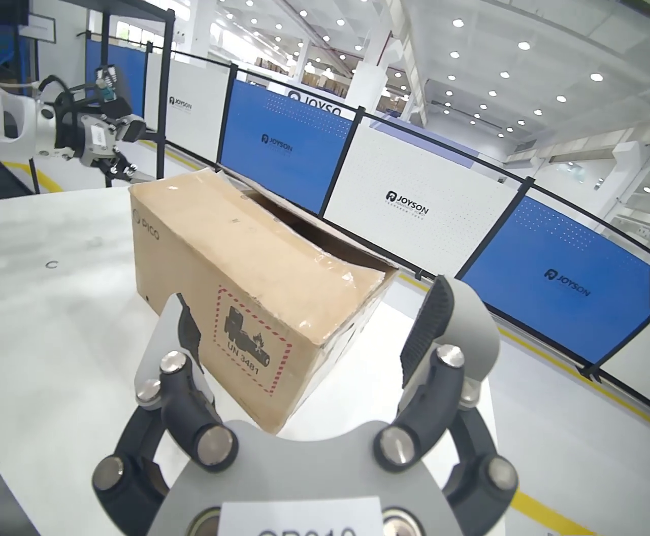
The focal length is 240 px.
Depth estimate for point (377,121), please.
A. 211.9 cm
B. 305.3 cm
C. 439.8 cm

A.

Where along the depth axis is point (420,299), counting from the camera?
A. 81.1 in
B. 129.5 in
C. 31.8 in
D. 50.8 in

A.

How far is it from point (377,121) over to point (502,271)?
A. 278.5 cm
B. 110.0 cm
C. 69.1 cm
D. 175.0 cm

D.

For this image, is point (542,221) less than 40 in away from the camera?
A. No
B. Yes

A.

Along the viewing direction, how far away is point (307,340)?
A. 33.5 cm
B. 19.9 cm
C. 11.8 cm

B.

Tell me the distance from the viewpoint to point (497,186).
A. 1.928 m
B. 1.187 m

A.

